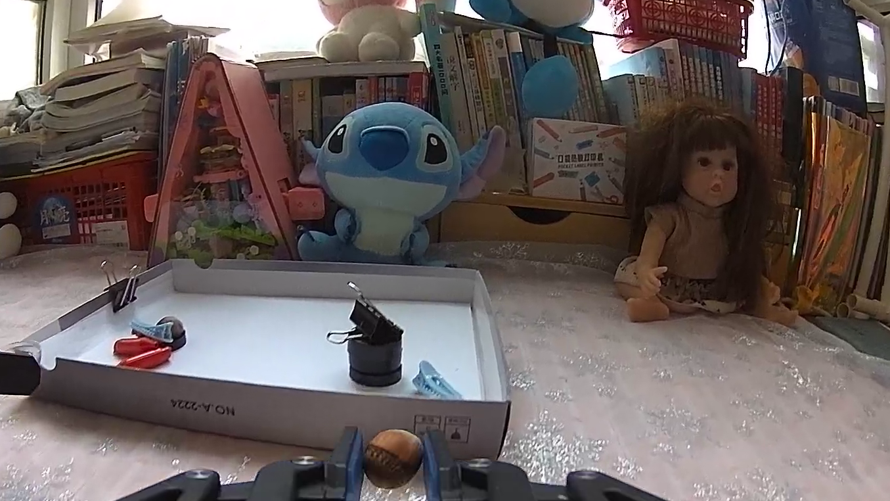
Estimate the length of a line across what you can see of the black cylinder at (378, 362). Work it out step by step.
Real span ≈ 3.2 cm
Edge pixels: (349, 362), (401, 362)
Apparent span = 401 - 349 = 52 px
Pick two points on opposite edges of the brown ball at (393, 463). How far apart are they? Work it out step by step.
Real span ≈ 1.6 cm
Edge pixels: (393, 429), (393, 488)
Apparent span = 488 - 429 = 59 px
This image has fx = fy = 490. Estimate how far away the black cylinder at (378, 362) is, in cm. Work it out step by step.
Distance = focal length * real span / apparent span = 490 * 3.2 / 52 = 30.2 cm
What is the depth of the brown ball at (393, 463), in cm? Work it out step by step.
Distance = focal length * real span / apparent span = 490 * 1.6 / 59 = 13.3 cm
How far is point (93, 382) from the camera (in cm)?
24.1
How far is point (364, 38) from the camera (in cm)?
56.1
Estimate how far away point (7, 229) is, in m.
0.562
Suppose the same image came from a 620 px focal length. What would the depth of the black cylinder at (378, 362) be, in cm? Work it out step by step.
Distance = focal length * real span / apparent span = 620 * 3.2 / 52 = 38.2 cm
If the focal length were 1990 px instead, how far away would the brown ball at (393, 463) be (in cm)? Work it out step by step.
Distance = focal length * real span / apparent span = 1990 * 1.6 / 59 = 54.0 cm
